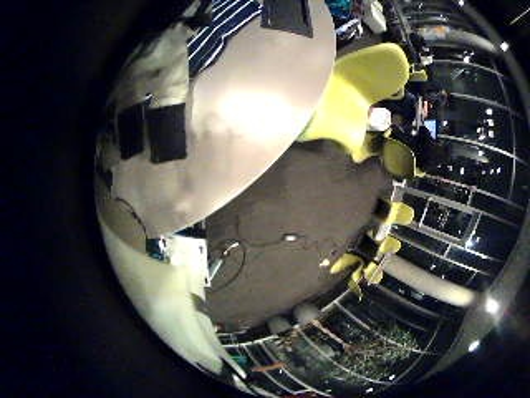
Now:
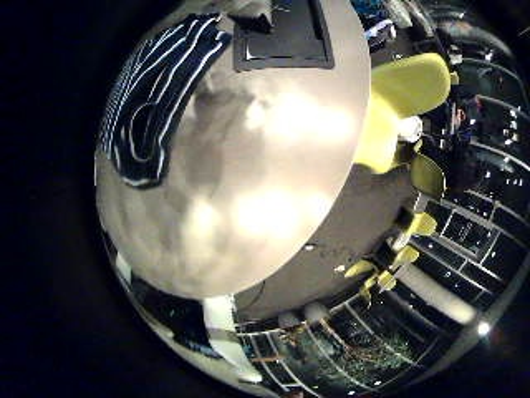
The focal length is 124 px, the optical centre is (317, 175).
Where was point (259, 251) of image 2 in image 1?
[245, 143]
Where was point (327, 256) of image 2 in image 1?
[310, 248]
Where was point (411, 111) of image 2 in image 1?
[376, 96]
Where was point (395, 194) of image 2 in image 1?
[370, 185]
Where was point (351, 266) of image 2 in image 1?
[336, 260]
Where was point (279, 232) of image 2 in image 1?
[266, 126]
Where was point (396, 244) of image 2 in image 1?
[378, 235]
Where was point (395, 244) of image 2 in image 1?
[376, 235]
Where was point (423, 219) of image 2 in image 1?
[401, 208]
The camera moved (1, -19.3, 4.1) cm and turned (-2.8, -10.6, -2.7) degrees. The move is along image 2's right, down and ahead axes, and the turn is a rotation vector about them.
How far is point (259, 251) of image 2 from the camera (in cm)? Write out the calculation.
In image 1: (245, 143)
Lens distortion: too large to triangulate
Estimated depth ≈ 17.0 cm
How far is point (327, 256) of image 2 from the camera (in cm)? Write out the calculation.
In image 1: (310, 248)
Lens distortion: too large to triangulate
Estimated depth ≈ 150.5 cm
